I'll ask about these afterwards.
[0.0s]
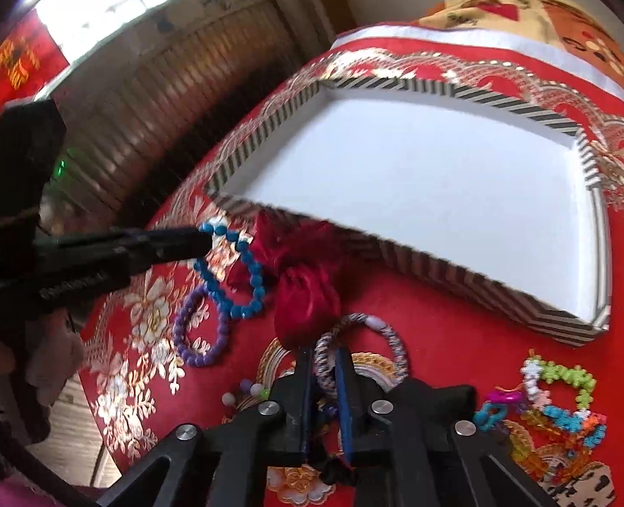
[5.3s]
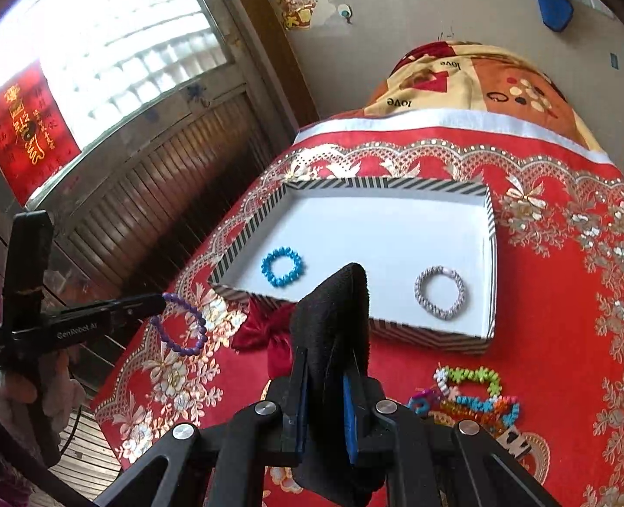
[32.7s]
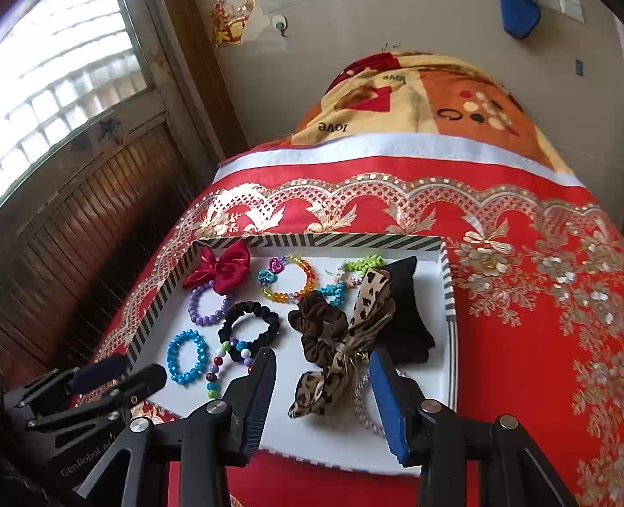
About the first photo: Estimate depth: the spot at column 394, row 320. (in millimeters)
Its depth is about 153 mm.
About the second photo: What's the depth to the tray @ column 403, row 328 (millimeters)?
Close to 205 mm.
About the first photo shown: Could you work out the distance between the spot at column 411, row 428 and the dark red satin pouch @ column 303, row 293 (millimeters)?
It's about 111 mm.
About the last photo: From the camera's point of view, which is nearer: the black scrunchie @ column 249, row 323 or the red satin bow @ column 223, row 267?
That's the black scrunchie.
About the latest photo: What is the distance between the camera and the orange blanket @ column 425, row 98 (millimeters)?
I'd estimate 445 mm.
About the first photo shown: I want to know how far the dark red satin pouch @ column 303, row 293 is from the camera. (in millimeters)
The camera is 162 mm from the dark red satin pouch @ column 303, row 293.
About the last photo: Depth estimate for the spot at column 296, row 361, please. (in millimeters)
Estimated at 231 mm.
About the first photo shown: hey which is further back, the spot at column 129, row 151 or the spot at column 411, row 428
The spot at column 129, row 151 is farther.
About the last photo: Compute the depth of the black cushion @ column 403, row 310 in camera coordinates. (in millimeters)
Looks like 208 mm.
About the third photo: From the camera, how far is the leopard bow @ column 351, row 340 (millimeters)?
209 mm or so.
